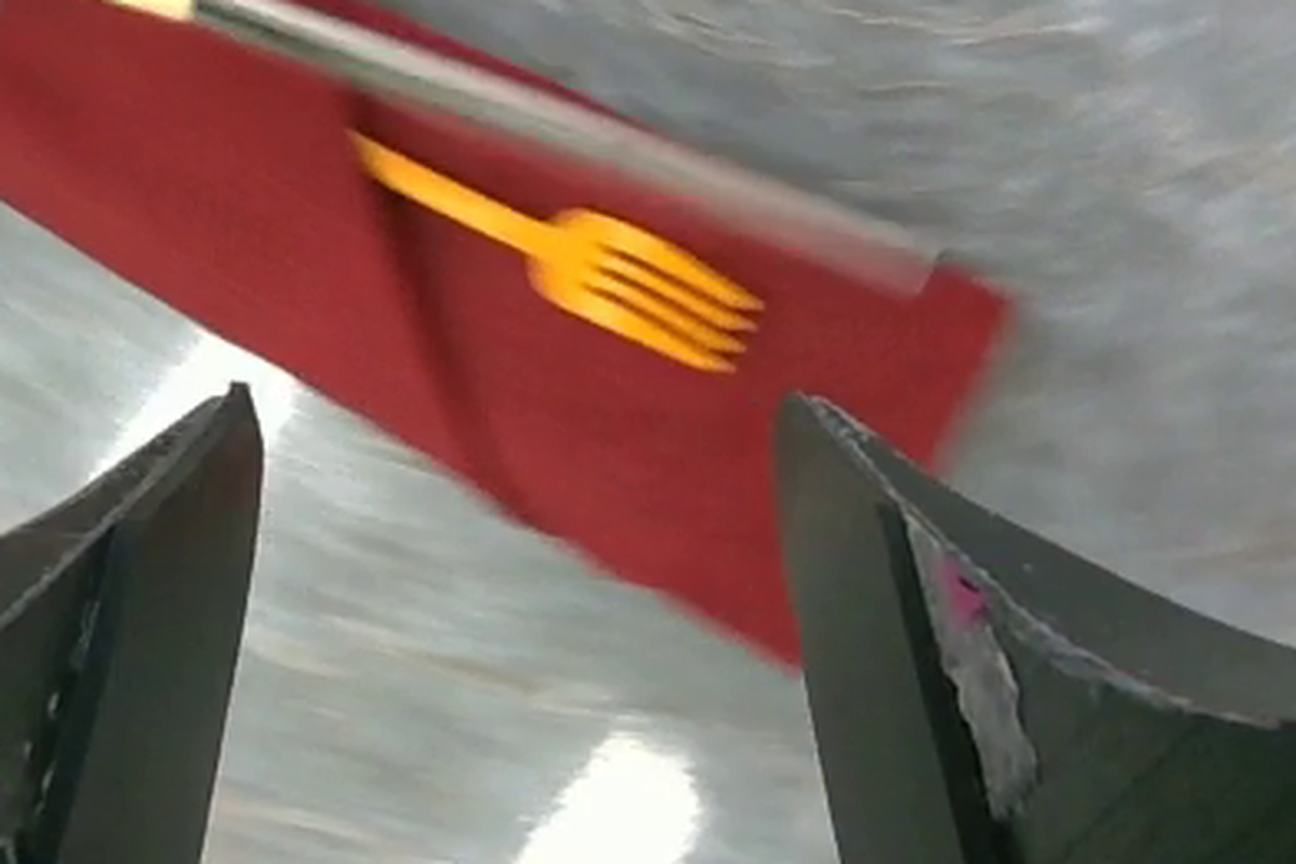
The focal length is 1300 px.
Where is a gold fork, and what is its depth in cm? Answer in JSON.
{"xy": [598, 265], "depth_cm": 29.1}
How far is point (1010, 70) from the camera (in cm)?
30.9
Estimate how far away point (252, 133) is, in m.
0.301
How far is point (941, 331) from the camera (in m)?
0.271
